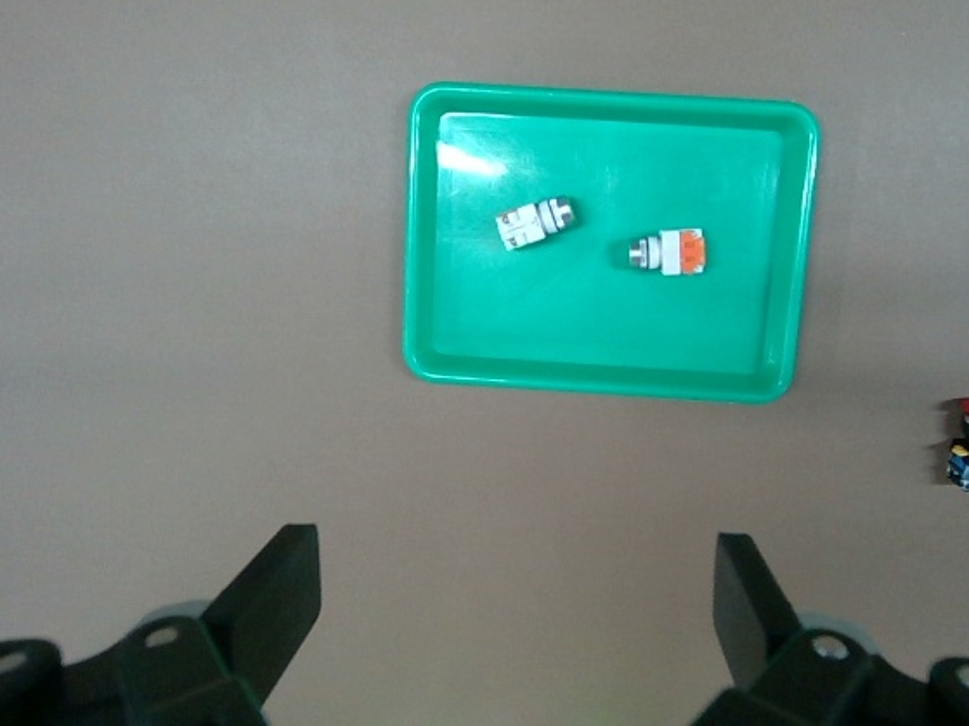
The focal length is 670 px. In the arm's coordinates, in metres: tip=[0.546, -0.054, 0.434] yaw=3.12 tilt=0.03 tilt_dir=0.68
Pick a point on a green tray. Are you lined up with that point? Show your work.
Green tray: pixel (557, 314)
Going straight down, the gripper lands at: (561, 333)
Error right in the image: about -0.003 m
Error up in the image: about 0.017 m
Image right, in the arm's axes = (cos(yaw), sin(yaw)) = (cos(3.12), sin(3.12)) = (-1.000, 0.022)
Image up, in the arm's axes = (-sin(yaw), cos(yaw)) = (-0.022, -1.000)
Move = error right * image right + error up * image up = -0.003 * (-1.000, 0.022) + 0.017 * (-0.022, -1.000) = (0.003, -0.017) m
Target = tip + move = (0.546, -0.054) + (0.003, -0.017) = (0.549, -0.071) m
Distance to move = sqrt(0.003^2 + (-0.017)^2) = 0.017 m
Lined up (within 0.02 m)? 0.017 < 0.02, so yes
